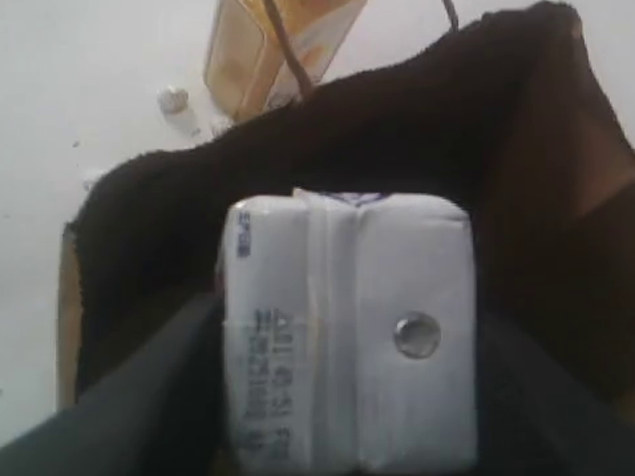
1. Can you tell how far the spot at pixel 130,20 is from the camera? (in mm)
That's 492 millimetres.
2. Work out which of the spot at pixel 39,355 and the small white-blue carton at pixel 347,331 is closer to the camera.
Pretty sure it's the small white-blue carton at pixel 347,331.
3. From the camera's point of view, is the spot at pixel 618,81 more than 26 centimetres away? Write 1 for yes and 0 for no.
1
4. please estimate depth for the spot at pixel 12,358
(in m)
It's 0.410 metres away.
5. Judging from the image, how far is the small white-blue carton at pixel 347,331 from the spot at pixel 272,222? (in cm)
2.0 centimetres or so.
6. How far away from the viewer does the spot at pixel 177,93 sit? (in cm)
About 47.2 centimetres.
